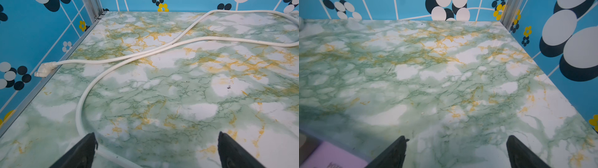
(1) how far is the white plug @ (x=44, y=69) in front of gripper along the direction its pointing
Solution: 7.3 in.
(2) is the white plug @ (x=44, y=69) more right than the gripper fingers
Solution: No.
